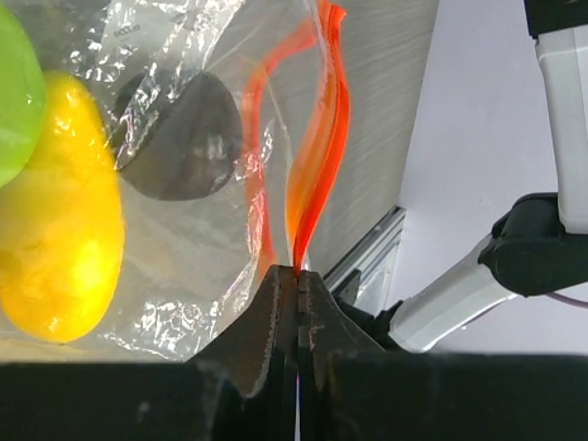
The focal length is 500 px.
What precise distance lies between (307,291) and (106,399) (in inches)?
3.45

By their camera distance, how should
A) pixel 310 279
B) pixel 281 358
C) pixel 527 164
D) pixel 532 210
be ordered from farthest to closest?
pixel 527 164, pixel 532 210, pixel 310 279, pixel 281 358

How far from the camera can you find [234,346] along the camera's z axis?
0.086m

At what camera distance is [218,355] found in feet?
0.270

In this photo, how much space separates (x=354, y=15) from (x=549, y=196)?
0.270 m

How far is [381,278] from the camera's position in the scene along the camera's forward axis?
3.121ft

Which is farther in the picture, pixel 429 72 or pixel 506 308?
pixel 506 308

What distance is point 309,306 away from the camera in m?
0.107

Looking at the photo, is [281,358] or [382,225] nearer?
[281,358]

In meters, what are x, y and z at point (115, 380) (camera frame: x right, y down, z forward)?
(-0.012, 0.011, 0.034)

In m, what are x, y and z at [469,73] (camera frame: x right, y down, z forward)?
(0.277, -0.231, 0.769)

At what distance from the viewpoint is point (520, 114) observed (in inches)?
29.79

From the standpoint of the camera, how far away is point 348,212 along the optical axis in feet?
2.249

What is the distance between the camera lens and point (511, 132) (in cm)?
77.6

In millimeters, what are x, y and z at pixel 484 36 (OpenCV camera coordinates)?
(289, -279, 736)

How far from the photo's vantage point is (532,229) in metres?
0.455

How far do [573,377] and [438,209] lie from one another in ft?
2.968

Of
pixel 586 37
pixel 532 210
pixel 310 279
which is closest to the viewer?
pixel 310 279

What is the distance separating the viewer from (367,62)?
0.573 metres

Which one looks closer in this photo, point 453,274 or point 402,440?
point 402,440

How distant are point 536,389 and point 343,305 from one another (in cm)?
72.6

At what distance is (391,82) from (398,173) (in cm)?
21.3

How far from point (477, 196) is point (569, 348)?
1.061ft
